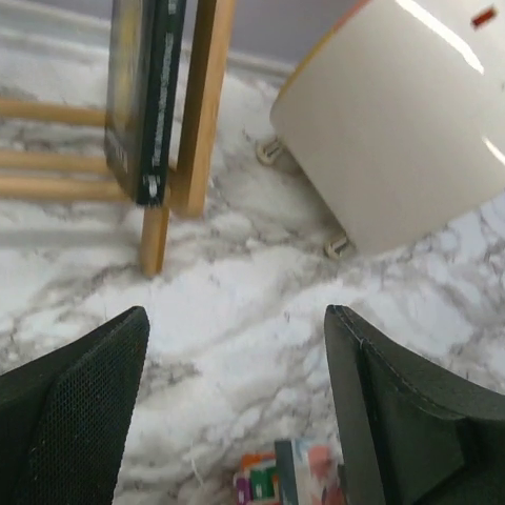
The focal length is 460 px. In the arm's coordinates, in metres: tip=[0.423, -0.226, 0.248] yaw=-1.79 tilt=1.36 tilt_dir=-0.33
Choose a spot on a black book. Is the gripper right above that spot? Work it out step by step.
Black book: at (134, 167)
Spot straight below the gripper: (97, 407)
Offset right in the picture ≈ -0.023 m (as if seen from straight overhead; perspective puts the point's pixel right of the landing spot)
Offset up in the picture ≈ 0.110 m
Picture right, in the arm's axes = (cos(yaw), sin(yaw)) = (cos(-1.79), sin(-1.79)) = (-0.217, -0.976)
Picture up, in the arm's axes = (-sin(yaw), cos(yaw)) = (0.976, -0.217)
Move = offset right × picture right + offset up × picture up = -0.023 × (-0.217, -0.976) + 0.110 × (0.976, -0.217) = (0.112, -0.001) m
Target = tip + move = (0.423, -0.226) + (0.112, -0.001) = (0.535, -0.227) m
Length of the move = √(0.112² + (-0.001)²) = 0.112 m
Lined up (within 0.02 m)? 0.112 ≥ 0.02, so no
